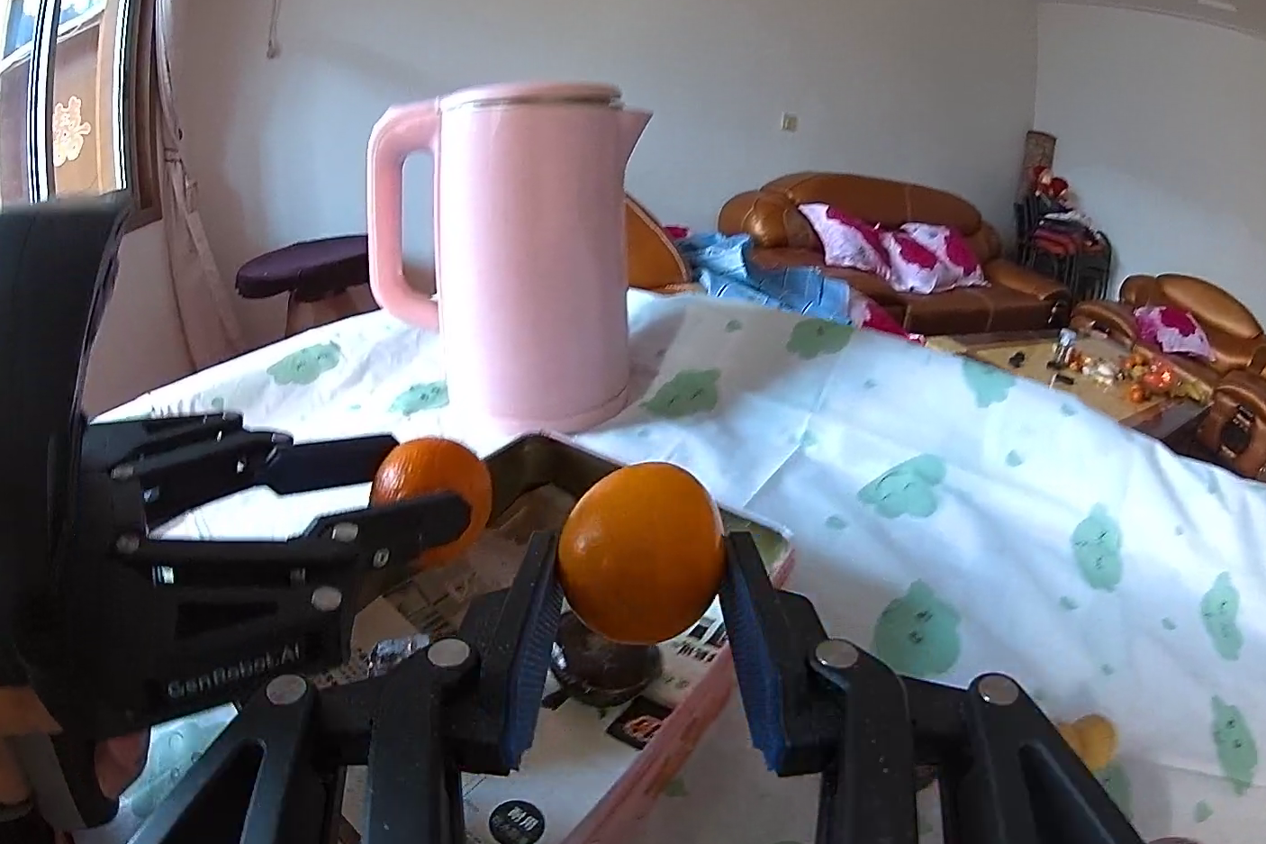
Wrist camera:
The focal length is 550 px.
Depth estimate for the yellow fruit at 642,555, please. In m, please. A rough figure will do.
0.10 metres
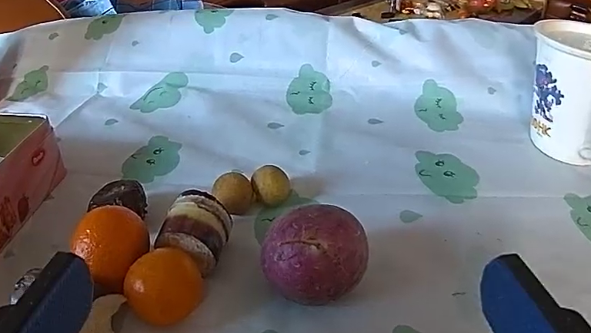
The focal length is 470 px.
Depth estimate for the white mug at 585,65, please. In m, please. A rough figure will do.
0.29 metres
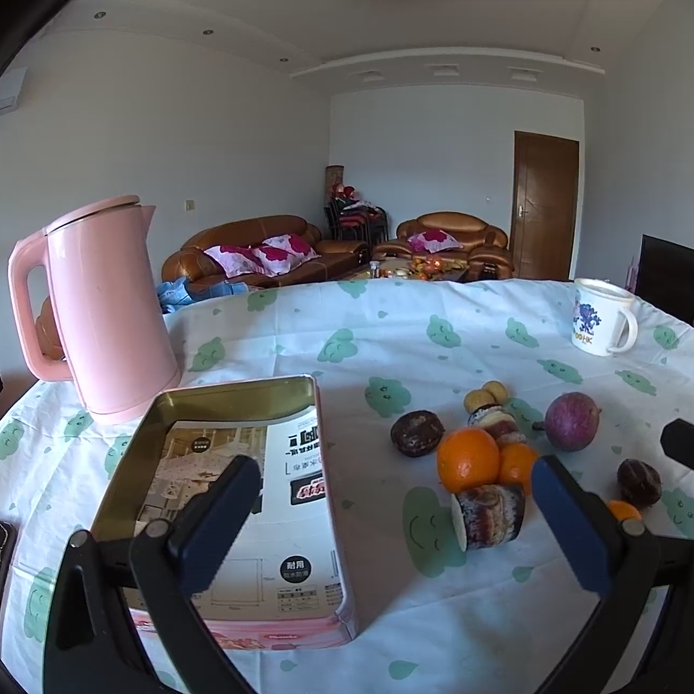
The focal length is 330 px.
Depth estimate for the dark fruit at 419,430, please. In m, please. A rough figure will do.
0.24 metres
